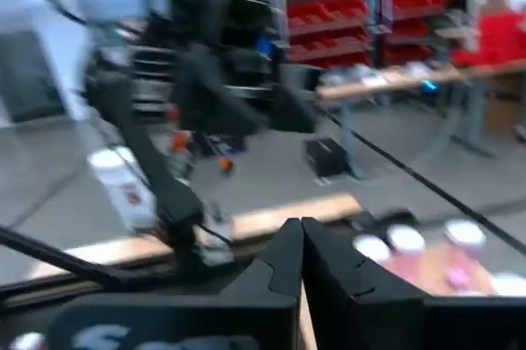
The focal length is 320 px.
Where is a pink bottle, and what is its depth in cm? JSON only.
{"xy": [464, 233], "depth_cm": 28.4}
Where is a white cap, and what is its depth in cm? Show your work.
Location: (405, 237)
Edge pixels: (389, 239), (423, 239)
Apparent size = 423 - 389 = 34 px
Real size ≈ 3.1 cm
Distance from the camera = focal length × real size / apparent size = 320 × 3.1 / 34 = 29.2 cm
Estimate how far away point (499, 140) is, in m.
2.941
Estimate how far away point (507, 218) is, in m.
1.925
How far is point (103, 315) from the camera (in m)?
0.035
